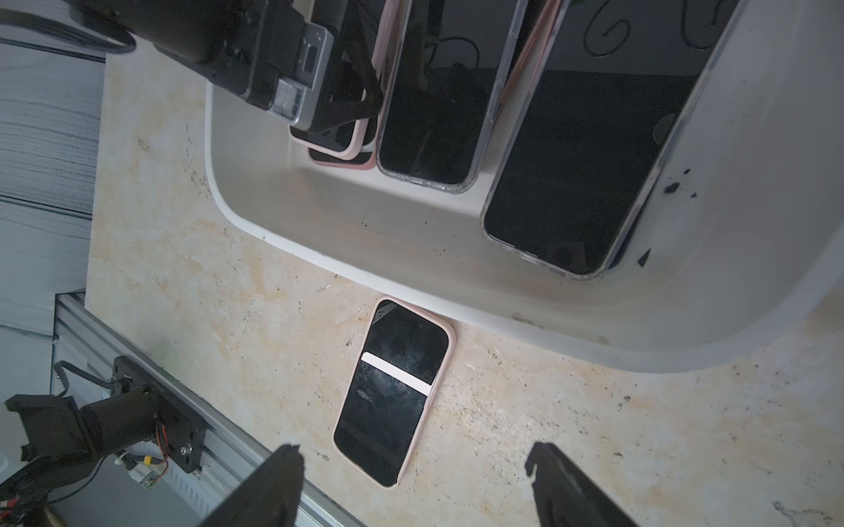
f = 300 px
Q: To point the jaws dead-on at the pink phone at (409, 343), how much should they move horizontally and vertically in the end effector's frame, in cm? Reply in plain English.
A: It's 0.9 cm to the left and 6.7 cm down.
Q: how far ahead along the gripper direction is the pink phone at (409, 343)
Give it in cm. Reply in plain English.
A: Still 13.4 cm.
